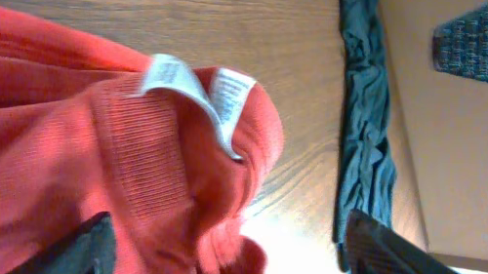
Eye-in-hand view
Straight-line range from the fingertips to the red fabric @ 50,149: 0.06 m.
